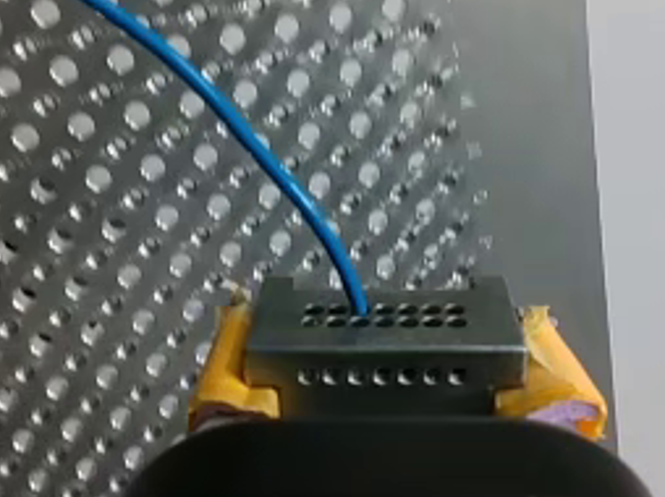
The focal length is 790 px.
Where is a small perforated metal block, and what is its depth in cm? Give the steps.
Position in the image: (417, 359)
Opposite edges: (247, 346), (522, 346)
Span in pixels = 522 - 247 = 275 px
Actual span ≈ 4.0 cm
Depth = focal length * actual span / span in pixels = 790 * 4.0 / 275 = 11.5 cm
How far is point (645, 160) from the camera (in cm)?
33.2
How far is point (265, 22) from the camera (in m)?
0.284
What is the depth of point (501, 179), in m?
0.318
